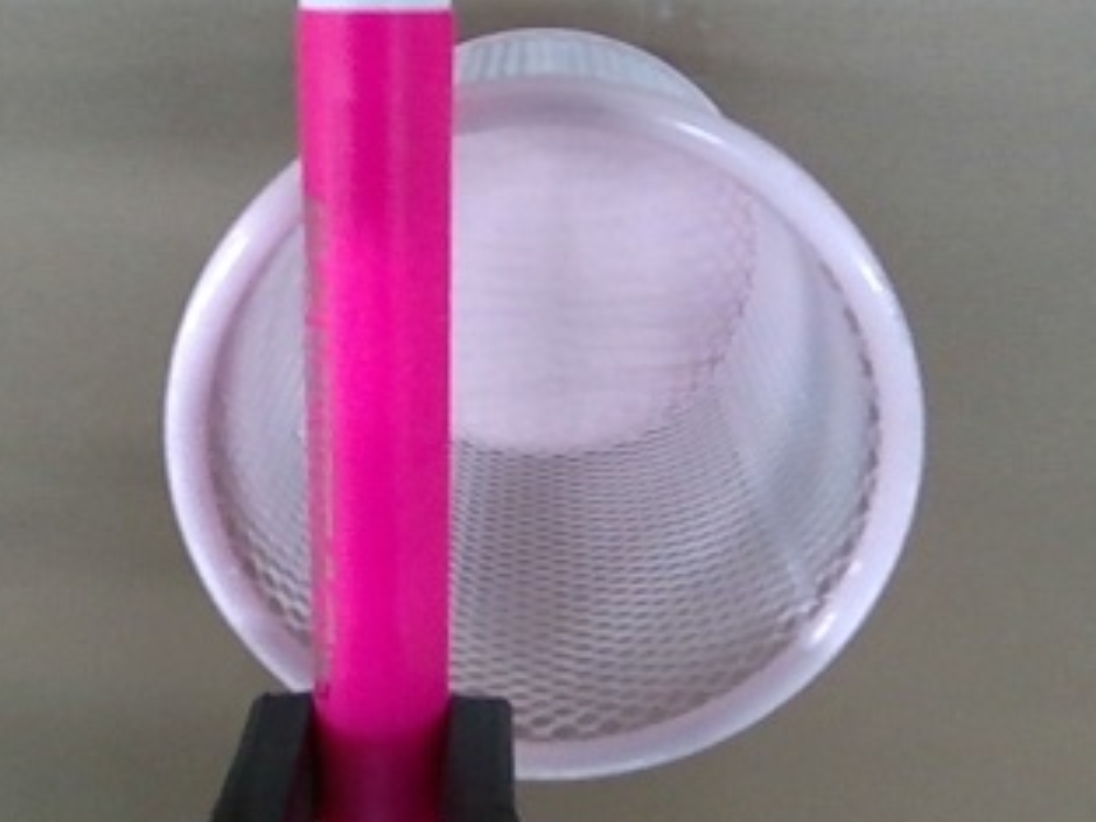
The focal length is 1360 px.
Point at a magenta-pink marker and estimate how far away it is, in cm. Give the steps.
Location: (376, 33)
Edges: (309, 517), (449, 517)
Apparent size = 449 - 309 = 140 px
Real size: about 1.4 cm
Depth = focal length * real size / apparent size = 1360 * 1.4 / 140 = 13.6 cm
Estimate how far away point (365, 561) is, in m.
0.139
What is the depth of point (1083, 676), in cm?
27.2
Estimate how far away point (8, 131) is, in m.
0.249
